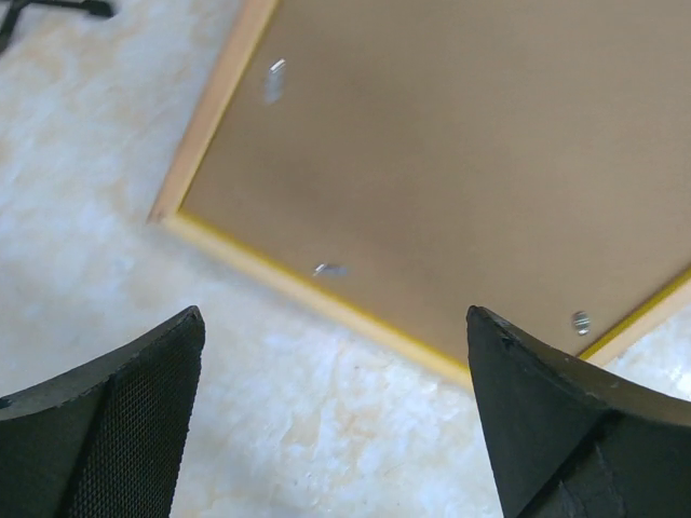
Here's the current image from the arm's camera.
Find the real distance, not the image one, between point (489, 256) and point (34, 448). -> 12.0 inches
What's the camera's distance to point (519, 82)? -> 10.3 inches.
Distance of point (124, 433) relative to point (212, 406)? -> roughly 12.4 inches
